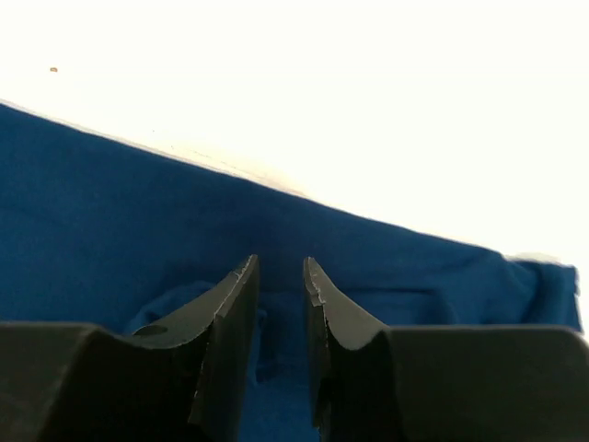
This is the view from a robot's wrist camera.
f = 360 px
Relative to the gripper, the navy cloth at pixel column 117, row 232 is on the left.
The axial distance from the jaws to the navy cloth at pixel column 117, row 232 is 4 centimeters.
